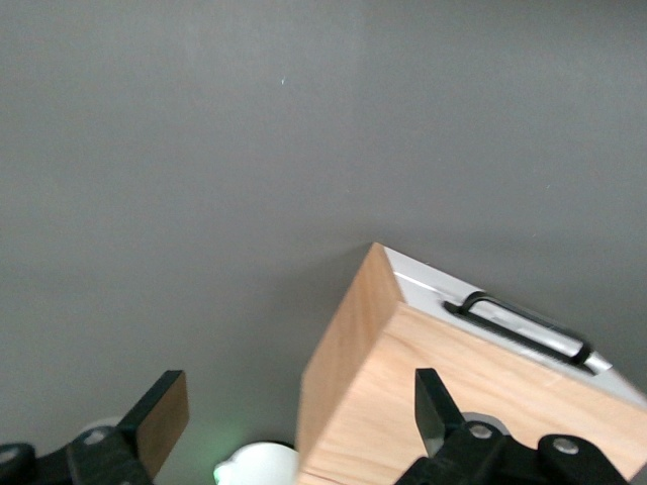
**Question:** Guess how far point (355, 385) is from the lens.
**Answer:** 405 millimeters

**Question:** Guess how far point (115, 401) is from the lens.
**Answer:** 674 millimeters

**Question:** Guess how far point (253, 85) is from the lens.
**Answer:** 514 millimeters

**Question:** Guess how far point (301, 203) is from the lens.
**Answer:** 564 millimeters

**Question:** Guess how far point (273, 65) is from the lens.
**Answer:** 506 millimeters

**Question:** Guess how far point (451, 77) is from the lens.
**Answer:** 510 millimeters

